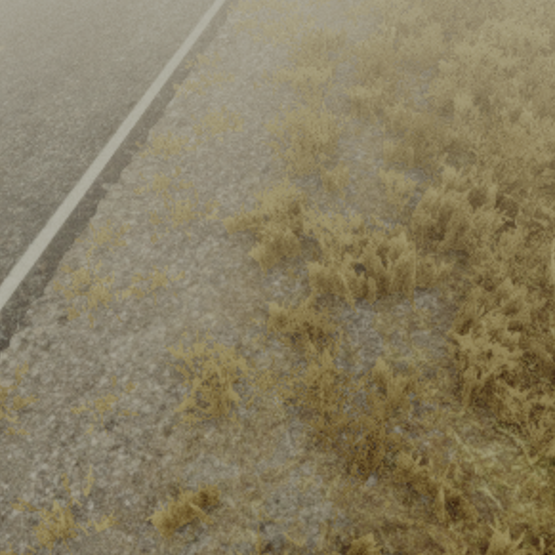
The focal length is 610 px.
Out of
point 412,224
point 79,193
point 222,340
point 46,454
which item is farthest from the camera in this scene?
point 79,193

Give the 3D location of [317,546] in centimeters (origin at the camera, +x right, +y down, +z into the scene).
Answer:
(20, 142, 371)

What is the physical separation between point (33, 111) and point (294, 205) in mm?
4445

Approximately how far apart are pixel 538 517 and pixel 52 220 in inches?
185

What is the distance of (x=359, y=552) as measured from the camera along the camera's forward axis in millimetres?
3580

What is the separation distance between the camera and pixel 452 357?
170 inches

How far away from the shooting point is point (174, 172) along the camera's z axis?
655cm

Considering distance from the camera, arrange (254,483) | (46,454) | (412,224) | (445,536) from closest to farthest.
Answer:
(445,536), (254,483), (46,454), (412,224)

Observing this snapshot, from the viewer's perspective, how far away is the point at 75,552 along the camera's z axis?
3.87m

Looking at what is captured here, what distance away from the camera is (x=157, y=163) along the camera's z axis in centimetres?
674

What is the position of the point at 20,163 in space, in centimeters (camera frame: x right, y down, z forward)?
(-304, -136, 685)

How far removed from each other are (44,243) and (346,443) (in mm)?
3557

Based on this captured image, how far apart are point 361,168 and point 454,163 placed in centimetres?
90

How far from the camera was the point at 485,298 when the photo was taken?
14.8 feet

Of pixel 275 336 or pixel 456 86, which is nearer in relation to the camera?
pixel 275 336

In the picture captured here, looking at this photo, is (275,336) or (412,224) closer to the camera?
(275,336)

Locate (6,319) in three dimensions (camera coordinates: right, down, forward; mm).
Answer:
(-2330, 333, 5202)

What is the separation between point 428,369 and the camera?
4.43 metres

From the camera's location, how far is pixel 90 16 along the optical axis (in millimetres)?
10137

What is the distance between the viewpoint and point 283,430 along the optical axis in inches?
166

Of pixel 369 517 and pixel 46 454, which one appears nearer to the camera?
pixel 369 517

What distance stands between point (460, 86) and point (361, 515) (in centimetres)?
457

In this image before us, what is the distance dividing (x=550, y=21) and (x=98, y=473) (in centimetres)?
672
